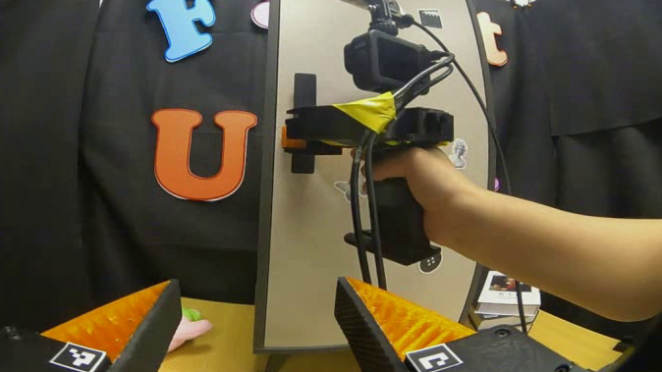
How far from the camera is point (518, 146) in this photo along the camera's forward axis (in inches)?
41.60

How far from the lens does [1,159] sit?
18.63 inches

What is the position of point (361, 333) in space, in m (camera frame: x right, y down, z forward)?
(0.016, 0.071, 0.120)

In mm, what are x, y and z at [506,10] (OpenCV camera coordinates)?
(814, -789, 1003)

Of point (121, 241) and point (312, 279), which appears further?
point (121, 241)

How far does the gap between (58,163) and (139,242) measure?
380mm

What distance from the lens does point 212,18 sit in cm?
85.1

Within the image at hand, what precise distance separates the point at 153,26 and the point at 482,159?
1078 mm

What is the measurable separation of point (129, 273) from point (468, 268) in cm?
96.3

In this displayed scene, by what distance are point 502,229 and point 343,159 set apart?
0.287m

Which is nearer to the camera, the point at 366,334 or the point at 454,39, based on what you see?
the point at 366,334

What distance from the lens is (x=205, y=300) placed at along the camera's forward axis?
882 millimetres

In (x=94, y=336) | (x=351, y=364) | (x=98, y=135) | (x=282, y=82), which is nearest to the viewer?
(x=94, y=336)

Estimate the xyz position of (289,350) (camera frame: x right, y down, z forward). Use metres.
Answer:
(-0.054, 0.325, 0.472)

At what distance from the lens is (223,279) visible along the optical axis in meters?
0.887

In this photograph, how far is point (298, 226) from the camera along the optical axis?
1.506 ft

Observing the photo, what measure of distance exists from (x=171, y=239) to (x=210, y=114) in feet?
1.489

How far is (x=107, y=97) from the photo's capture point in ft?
2.481

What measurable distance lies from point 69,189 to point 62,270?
300mm

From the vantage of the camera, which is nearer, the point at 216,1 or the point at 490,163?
the point at 490,163

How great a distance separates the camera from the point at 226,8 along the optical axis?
0.863 meters

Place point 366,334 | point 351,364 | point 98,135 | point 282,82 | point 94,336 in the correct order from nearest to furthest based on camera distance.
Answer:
point 94,336 → point 366,334 → point 282,82 → point 351,364 → point 98,135

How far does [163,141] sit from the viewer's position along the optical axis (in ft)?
2.746
